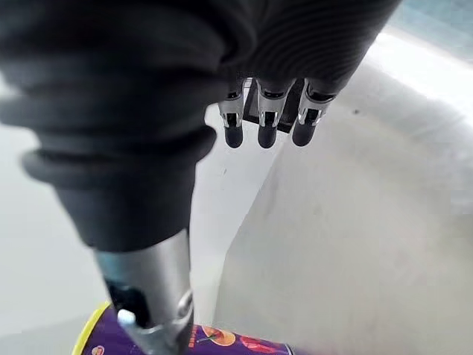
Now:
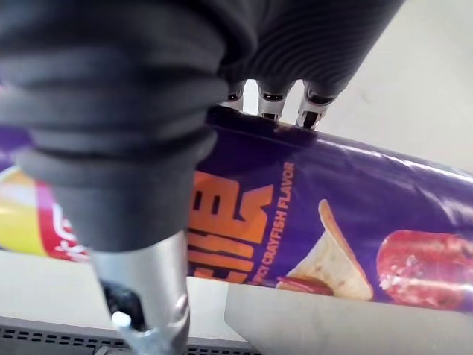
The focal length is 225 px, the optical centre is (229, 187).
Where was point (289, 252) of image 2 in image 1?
out of view
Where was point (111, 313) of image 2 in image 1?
on the gripper
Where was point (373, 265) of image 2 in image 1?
out of view
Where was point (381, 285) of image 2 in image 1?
out of view
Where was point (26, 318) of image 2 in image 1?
out of view
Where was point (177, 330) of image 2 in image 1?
on the gripper
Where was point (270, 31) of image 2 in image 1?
on the gripper
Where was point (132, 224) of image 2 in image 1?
on the gripper
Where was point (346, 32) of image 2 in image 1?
on the gripper
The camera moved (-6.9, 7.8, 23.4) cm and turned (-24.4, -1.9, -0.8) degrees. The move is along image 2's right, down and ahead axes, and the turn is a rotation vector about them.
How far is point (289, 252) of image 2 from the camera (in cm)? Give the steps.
In image 1: out of view, so can't triangulate
Depth by eye ≈ 8.9 cm
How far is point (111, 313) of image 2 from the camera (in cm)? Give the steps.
In image 1: it moves with the camera, so can't triangulate
Depth by eye ≈ 6.8 cm
